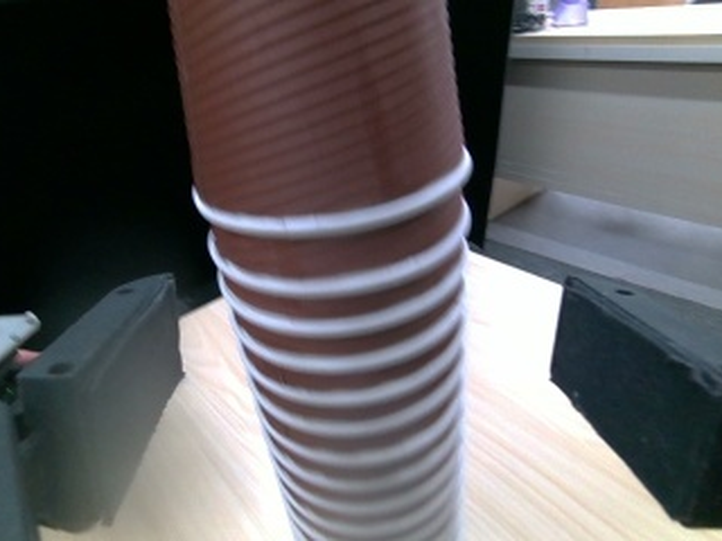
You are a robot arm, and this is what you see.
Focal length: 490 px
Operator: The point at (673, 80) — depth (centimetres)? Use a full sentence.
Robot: The point at (673, 80) sits 143.1cm from the camera.
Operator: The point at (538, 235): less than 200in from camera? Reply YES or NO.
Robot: YES
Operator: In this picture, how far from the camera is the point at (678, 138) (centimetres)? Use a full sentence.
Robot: In this image, the depth of the point at (678, 138) is roughly 148.2cm.
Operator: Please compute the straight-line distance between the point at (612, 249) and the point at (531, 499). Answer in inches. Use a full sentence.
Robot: Measured point to point, the point at (612, 249) and the point at (531, 499) are 69.4in apart.
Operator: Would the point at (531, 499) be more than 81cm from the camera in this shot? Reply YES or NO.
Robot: NO
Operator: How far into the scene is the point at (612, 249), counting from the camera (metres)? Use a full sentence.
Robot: Seen from the camera, the point at (612, 249) lies at a depth of 1.899m.
